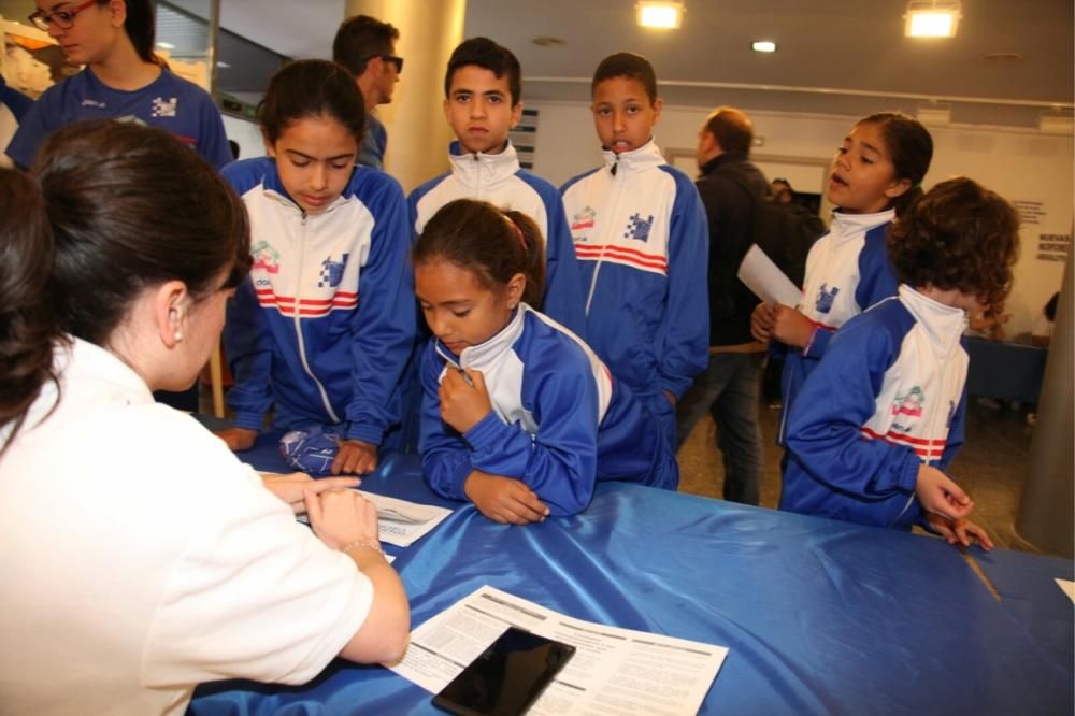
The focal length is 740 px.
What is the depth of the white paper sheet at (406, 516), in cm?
137.9
